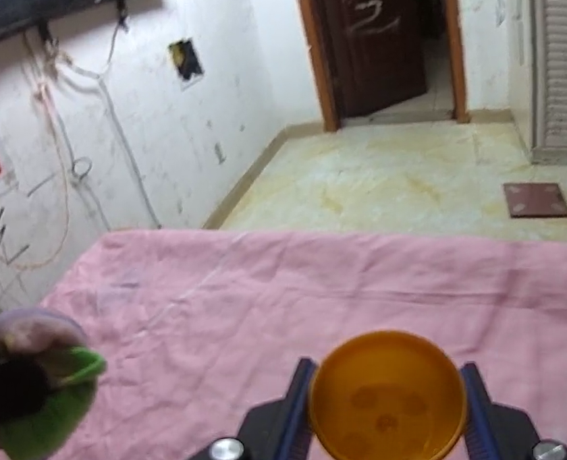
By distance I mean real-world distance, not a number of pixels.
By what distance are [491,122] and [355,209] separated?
1.145 metres

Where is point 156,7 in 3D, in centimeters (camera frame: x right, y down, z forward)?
(-58.5, -93.5, 152.6)

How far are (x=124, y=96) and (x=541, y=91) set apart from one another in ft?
5.581

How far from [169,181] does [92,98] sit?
1.669 ft

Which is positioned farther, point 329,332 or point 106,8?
point 106,8

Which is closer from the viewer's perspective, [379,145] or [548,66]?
[548,66]

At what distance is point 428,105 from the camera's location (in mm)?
2578

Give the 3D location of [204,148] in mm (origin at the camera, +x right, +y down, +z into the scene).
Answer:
(-379, -380, 1912)

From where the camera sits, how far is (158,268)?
0.336 m

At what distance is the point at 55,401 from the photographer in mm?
110

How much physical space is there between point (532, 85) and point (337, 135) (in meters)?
1.262

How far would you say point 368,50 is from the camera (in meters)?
2.493

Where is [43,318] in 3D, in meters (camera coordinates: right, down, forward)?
(-0.081, 0.025, 0.118)

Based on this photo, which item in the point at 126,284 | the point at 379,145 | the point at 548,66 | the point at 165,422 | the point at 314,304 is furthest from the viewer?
the point at 379,145

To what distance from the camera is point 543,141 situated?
1.634m

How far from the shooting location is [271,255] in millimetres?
298

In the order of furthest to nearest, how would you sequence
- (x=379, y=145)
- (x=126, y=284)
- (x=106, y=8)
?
(x=379, y=145) > (x=106, y=8) > (x=126, y=284)

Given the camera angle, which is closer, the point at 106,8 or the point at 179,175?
the point at 106,8

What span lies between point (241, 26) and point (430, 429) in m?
2.449

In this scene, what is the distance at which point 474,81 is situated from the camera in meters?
2.147

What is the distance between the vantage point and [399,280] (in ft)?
0.778

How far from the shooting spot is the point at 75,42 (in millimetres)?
1160

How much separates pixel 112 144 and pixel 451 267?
1377 millimetres
